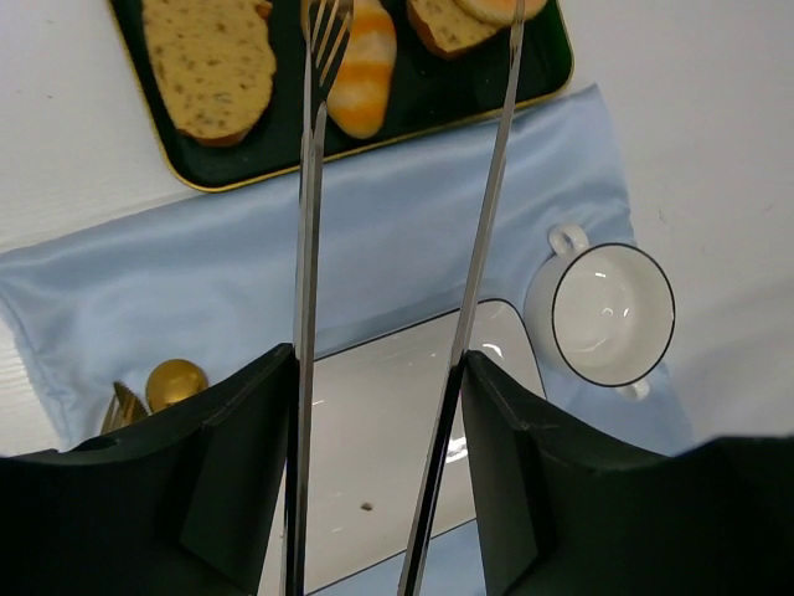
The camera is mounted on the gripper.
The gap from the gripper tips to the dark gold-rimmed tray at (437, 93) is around 28.5cm.
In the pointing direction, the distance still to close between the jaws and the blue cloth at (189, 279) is 13.9cm.
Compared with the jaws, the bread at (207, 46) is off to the left.
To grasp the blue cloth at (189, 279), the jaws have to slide left.
